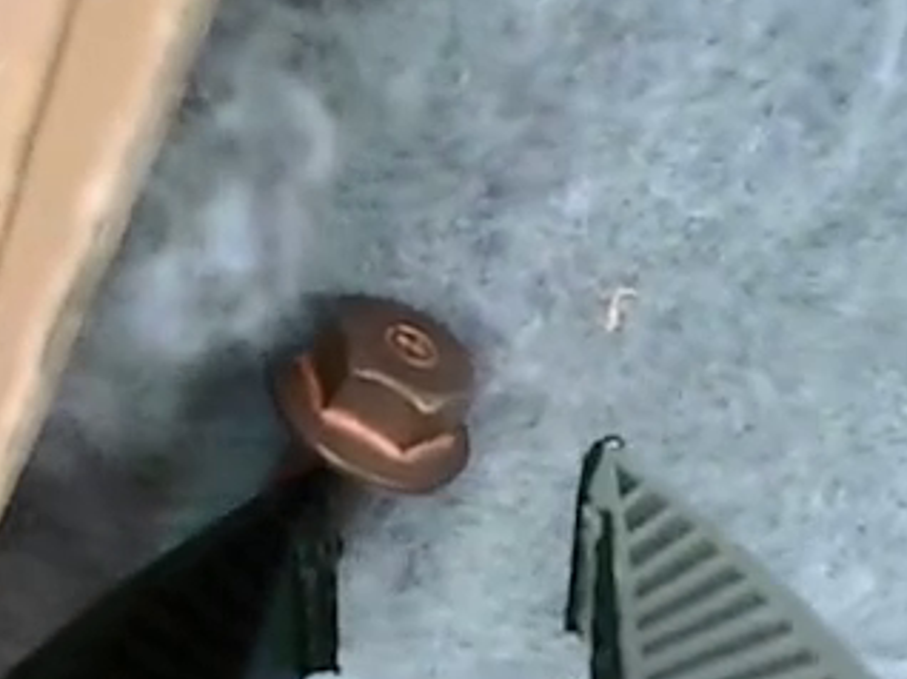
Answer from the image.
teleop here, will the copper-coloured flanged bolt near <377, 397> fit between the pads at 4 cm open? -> Yes.
